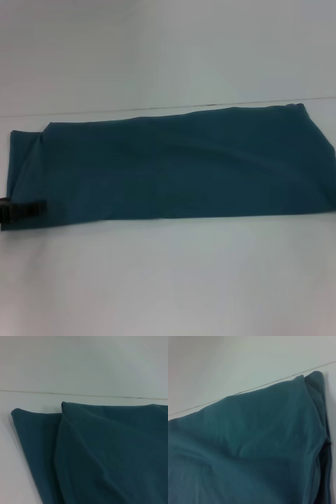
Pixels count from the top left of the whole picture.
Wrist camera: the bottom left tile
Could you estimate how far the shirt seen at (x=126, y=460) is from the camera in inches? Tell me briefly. Looks like 11.6 inches.
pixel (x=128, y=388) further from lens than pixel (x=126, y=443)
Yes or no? yes
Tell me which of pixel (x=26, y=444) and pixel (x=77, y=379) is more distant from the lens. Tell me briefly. Pixel (x=77, y=379), it's more distant.
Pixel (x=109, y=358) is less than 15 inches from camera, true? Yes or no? no
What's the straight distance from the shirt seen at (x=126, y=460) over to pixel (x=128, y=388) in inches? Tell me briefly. Straight line: 7.9 inches.
